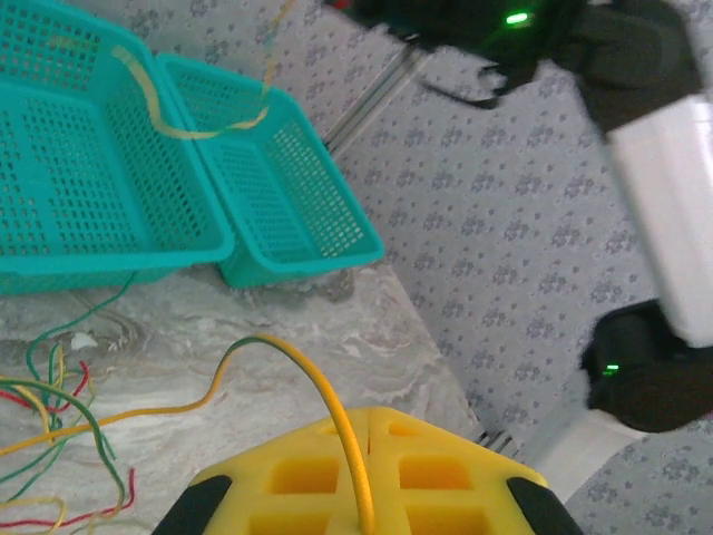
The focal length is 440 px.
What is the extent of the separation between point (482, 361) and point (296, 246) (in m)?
0.437

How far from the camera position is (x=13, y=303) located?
38.8 cm

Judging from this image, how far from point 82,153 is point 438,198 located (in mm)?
625

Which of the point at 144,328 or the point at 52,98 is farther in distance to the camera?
the point at 52,98

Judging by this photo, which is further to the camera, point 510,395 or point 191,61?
point 510,395

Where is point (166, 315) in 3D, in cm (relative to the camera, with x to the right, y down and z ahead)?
(-21.8, 5.3, 48.6)

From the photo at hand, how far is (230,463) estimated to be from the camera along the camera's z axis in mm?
68

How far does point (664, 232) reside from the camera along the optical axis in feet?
0.959

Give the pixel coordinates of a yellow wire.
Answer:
(301, 362)

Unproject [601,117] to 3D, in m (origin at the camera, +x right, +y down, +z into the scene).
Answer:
(0.145, -0.091, 0.262)

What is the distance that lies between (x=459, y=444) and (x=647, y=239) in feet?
0.968

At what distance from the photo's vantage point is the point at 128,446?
38.9 cm

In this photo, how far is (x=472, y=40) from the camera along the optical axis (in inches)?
10.69

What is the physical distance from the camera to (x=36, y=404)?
1.172 feet

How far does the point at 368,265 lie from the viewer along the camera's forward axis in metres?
0.829

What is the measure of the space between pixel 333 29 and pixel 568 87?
0.421 meters

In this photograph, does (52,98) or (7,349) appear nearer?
(7,349)

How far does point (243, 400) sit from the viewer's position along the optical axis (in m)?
0.494
